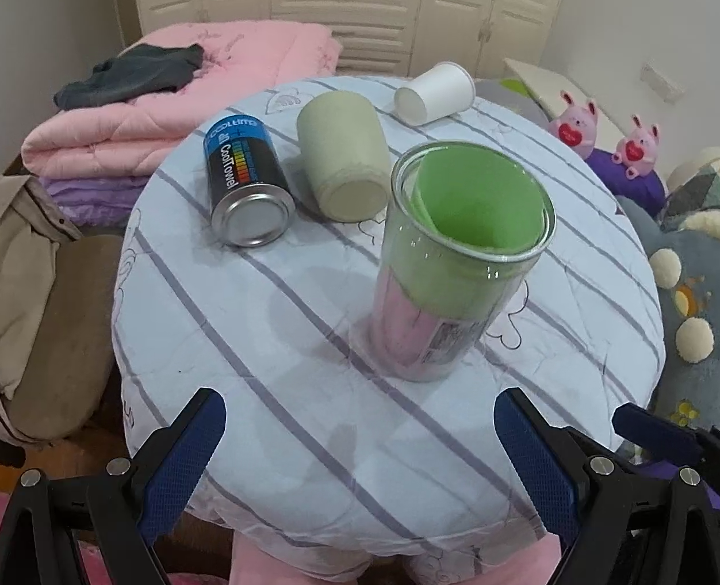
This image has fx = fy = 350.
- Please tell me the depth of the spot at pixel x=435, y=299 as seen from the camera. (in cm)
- 13.9 centimetres
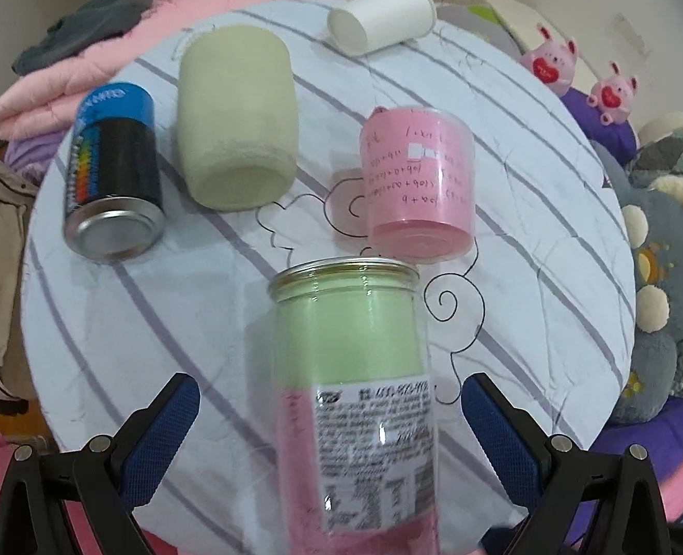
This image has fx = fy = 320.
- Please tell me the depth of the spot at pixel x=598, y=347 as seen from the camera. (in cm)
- 17.4 centimetres
